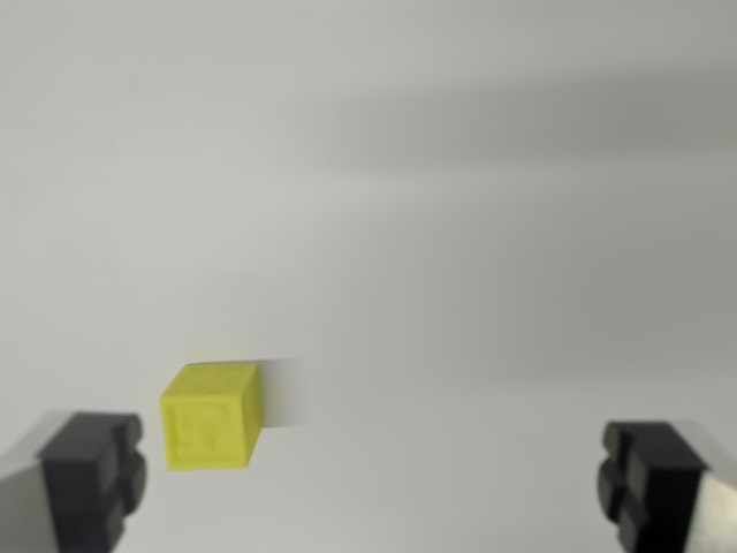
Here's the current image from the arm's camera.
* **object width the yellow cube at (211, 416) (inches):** 3
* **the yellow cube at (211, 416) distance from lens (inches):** 15
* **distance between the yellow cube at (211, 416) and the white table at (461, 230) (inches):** 8
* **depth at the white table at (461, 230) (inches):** 16
